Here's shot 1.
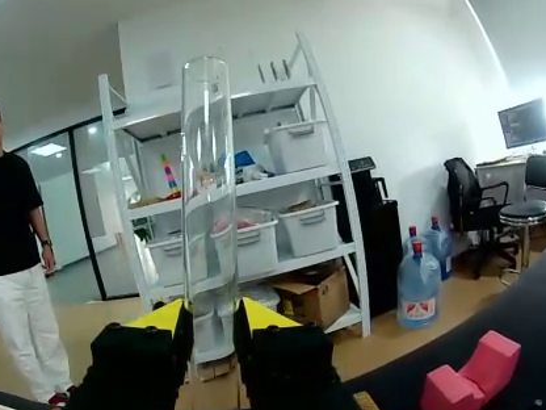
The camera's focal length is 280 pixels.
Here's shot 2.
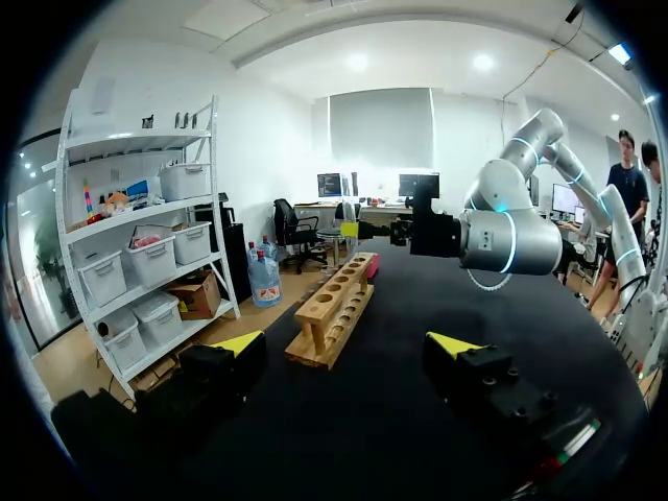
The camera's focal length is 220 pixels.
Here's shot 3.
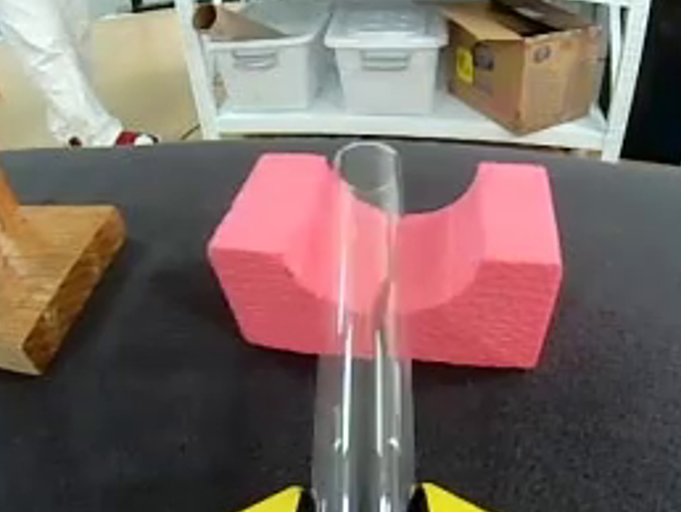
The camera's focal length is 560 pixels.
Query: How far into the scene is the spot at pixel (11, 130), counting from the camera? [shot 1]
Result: About 2.54 meters
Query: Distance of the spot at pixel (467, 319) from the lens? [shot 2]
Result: About 0.34 meters
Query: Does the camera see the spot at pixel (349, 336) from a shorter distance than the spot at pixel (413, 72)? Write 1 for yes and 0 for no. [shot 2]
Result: 1
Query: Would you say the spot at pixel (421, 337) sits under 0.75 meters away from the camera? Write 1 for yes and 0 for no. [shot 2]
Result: 1
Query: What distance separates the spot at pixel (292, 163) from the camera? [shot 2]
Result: About 2.74 meters
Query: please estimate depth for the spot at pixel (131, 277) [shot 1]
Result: About 3.01 meters
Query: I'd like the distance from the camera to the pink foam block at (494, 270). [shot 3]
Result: About 0.12 meters
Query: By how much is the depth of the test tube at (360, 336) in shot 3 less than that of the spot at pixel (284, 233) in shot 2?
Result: 2.32 meters
